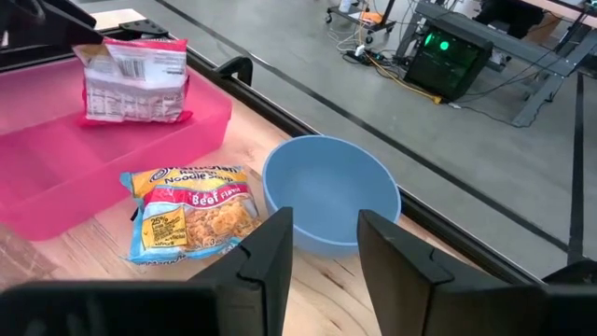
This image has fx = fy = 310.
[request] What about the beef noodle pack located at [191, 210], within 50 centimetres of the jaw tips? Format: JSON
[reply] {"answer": true}
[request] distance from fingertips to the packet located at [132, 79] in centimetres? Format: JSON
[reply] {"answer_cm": 35.0}
